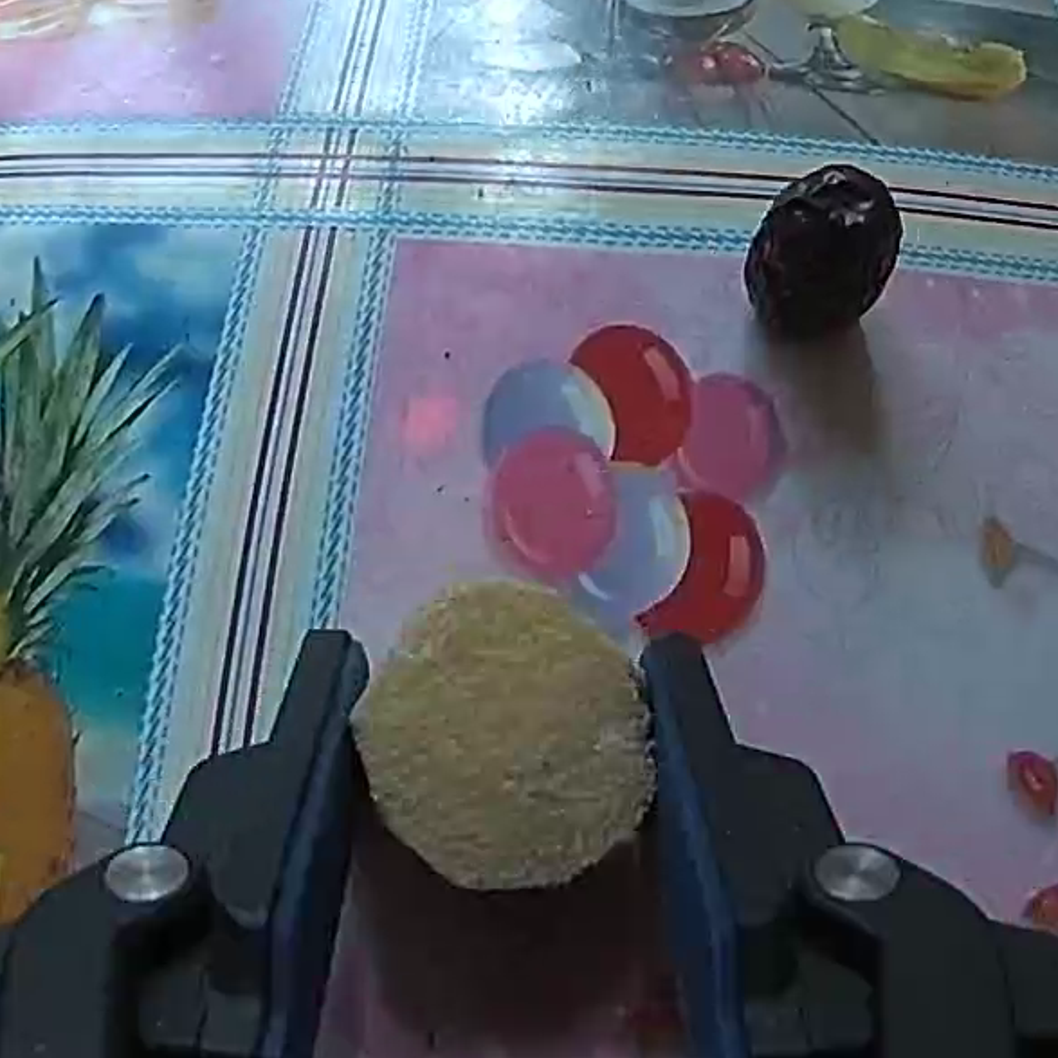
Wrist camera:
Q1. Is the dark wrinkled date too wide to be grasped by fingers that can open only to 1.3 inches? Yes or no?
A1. No.

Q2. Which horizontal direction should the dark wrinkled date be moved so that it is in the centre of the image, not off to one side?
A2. left

